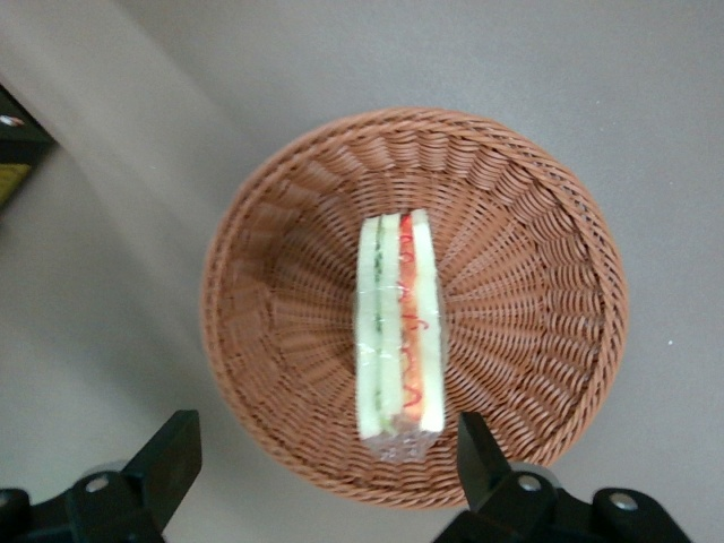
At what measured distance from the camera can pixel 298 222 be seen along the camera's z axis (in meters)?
0.34

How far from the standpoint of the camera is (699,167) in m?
0.31

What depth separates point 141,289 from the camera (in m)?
0.38

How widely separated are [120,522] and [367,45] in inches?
12.43

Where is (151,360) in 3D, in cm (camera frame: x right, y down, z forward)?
(-19.2, 7.4, 39.2)

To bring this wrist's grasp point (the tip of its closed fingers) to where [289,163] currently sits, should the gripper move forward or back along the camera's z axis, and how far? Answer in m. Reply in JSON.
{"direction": "forward", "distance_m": 0.122}

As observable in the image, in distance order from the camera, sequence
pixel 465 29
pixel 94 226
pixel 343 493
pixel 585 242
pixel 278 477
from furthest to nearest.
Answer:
1. pixel 278 477
2. pixel 94 226
3. pixel 343 493
4. pixel 465 29
5. pixel 585 242

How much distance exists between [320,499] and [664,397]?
0.31 m

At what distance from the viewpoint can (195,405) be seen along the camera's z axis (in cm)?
39.9

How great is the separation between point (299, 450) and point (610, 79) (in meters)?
0.36

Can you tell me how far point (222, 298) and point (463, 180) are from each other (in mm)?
195

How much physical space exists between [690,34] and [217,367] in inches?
15.77

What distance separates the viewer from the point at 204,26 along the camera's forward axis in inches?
12.58

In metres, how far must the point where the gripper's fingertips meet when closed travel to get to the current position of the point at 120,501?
0.08

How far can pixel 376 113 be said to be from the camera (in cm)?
27.4

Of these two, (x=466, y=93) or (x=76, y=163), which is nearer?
(x=466, y=93)

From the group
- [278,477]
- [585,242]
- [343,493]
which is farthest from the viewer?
[278,477]

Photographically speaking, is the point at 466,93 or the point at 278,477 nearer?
the point at 466,93

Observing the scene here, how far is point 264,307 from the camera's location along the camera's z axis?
35.2 centimetres

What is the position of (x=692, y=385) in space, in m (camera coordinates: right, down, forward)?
(0.264, 0.087, 0.351)

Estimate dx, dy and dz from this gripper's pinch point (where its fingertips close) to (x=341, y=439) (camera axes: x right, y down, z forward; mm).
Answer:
(-8, 82, 199)

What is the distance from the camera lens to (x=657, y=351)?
34.7 centimetres

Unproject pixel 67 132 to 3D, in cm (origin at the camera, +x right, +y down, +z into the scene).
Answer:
(-23.8, -11.5, 34.8)

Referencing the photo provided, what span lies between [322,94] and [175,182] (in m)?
0.14

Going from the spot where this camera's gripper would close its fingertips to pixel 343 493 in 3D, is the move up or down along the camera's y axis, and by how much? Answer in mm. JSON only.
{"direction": "down", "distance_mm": 117}

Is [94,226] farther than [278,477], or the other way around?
[278,477]

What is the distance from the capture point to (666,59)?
298mm
